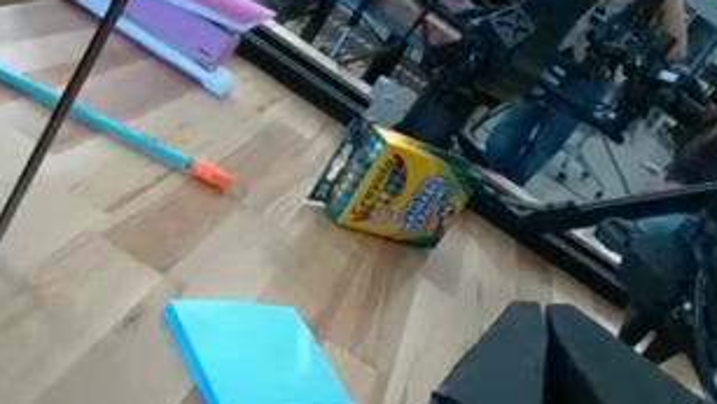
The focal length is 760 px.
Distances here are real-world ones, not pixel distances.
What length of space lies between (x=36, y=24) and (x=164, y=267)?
0.786ft

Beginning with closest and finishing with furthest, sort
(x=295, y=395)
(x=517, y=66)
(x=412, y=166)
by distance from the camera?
(x=295, y=395) < (x=412, y=166) < (x=517, y=66)

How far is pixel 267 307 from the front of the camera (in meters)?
0.42

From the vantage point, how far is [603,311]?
0.72m

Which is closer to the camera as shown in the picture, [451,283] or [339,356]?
[339,356]

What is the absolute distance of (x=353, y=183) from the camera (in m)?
0.55

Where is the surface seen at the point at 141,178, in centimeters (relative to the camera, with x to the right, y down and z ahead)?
(-12.4, -1.3, 46.9)

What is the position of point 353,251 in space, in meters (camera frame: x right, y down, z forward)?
(-0.001, 0.035, 0.542)

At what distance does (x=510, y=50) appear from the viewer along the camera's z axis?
27.41 inches

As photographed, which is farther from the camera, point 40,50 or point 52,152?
point 40,50

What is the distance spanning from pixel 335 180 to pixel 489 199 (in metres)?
0.25

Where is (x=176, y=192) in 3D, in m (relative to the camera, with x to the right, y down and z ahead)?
(-0.106, -0.005, 0.475)

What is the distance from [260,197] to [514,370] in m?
0.46

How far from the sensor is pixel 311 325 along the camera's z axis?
43.5 centimetres

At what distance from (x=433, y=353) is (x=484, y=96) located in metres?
0.33

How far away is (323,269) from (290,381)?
4.87 inches

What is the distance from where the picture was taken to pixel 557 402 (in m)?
0.09

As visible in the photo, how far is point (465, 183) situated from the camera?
582mm

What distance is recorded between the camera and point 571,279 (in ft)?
2.49

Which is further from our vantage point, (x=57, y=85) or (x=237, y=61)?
(x=237, y=61)

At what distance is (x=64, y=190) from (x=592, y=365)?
0.38 meters

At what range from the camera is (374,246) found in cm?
56.7

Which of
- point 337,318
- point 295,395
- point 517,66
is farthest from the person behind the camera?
point 517,66
